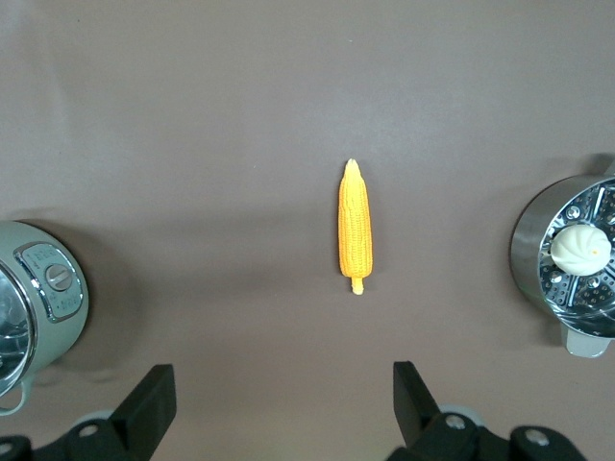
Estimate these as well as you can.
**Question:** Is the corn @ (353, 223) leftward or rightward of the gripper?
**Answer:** Right

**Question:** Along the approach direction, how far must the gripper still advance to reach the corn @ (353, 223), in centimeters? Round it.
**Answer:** Roughly 40 centimeters

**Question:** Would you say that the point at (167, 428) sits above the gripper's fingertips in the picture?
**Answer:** No

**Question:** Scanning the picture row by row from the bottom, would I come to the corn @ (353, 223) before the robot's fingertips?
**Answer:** No

